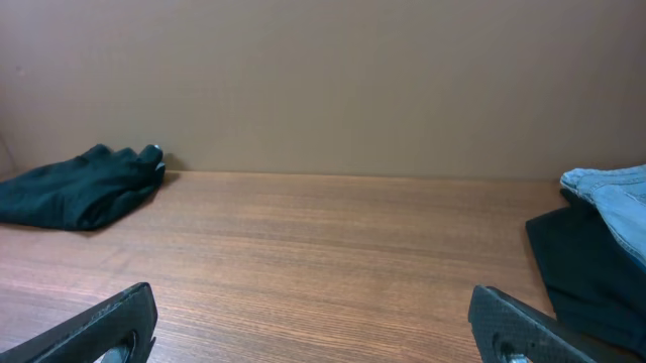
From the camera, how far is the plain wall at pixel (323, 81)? I'd estimate 22.7 in.
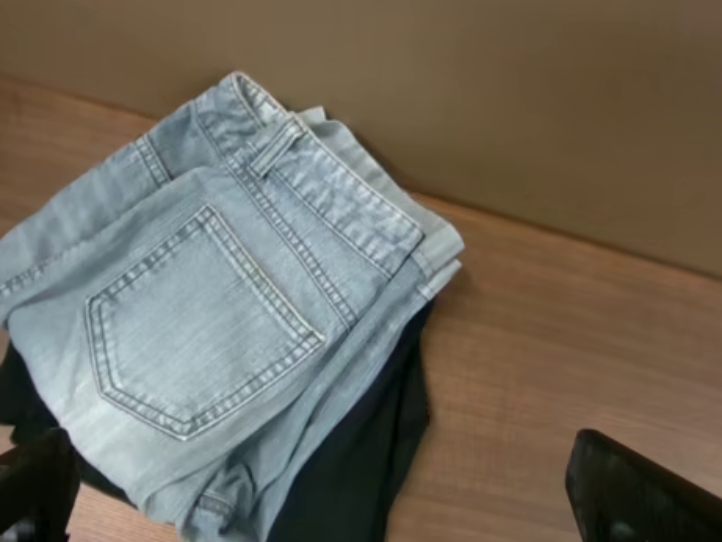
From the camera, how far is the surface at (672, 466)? I'd estimate 15.8 in.
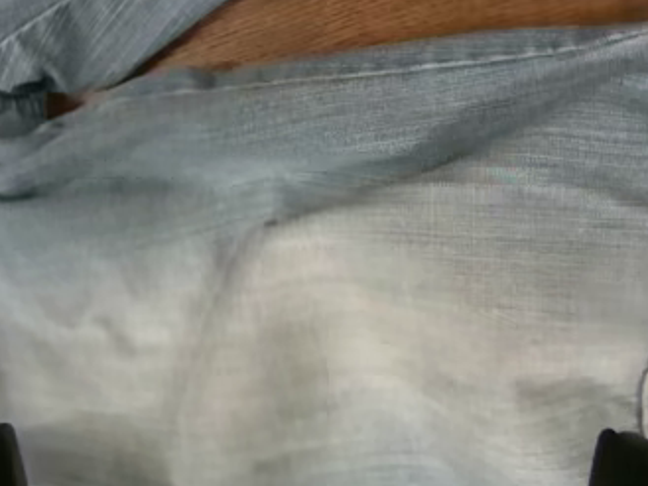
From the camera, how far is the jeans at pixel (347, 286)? I'd estimate 9.2 in.
